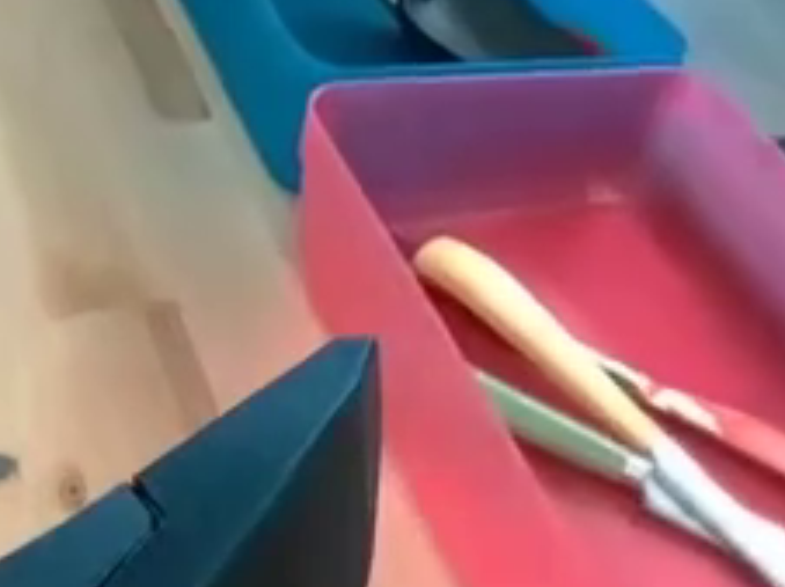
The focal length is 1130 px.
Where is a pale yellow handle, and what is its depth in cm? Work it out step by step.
Position in the image: (453, 265)
Edges: (428, 244), (661, 436)
Size in pixels = √((661 − 428)² + (436 − 244)²) = 302 px
Physical size ≈ 10.8 cm
Distance = focal length × physical size / size in pixels = 1130 × 10.8 / 302 = 40.4 cm
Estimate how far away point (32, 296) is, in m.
0.364
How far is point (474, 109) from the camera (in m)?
0.428
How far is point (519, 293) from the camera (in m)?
0.411
